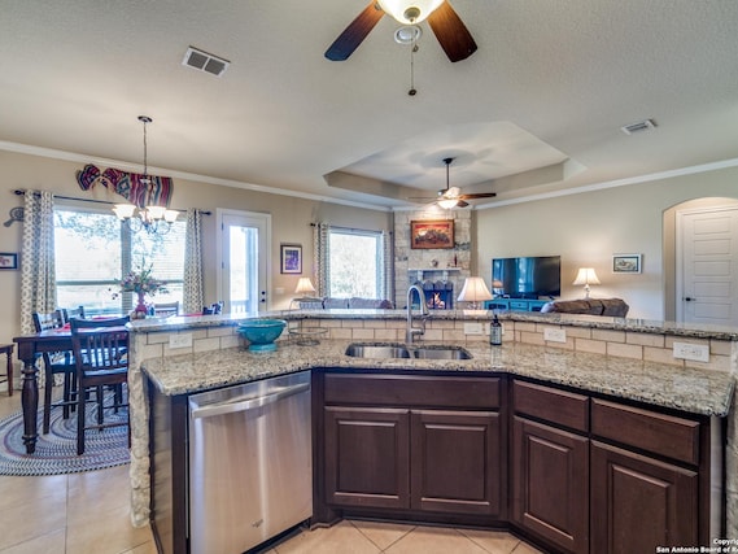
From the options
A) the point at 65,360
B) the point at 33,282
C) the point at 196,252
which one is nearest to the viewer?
the point at 65,360

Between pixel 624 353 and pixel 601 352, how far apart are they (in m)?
0.10

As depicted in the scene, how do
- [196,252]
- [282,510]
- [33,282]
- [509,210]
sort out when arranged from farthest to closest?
[509,210], [196,252], [33,282], [282,510]

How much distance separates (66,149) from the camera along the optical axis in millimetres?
4100

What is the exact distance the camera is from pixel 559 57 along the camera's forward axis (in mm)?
2600

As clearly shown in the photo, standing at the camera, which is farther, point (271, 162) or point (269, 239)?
point (269, 239)

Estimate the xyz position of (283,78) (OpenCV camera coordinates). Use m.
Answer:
(-0.67, -1.54, 2.74)

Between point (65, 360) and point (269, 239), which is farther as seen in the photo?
point (269, 239)

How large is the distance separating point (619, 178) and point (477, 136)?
9.47ft

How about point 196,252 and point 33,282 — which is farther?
point 196,252

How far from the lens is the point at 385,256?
7552 mm

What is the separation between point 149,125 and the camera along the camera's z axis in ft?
11.5

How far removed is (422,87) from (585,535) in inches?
119

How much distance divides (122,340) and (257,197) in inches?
147

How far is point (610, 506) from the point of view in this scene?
148 centimetres

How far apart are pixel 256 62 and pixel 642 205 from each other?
19.6ft

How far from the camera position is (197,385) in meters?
1.45

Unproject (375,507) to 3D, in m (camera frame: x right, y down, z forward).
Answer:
(0.03, 1.22, 1.89)

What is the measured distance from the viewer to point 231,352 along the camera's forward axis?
207cm

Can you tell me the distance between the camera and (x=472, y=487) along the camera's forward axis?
1.83 m

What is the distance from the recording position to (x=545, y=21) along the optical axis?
7.30 ft

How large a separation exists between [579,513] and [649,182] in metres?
5.85

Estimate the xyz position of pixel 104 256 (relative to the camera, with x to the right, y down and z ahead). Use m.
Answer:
(-3.43, -0.27, 4.46)
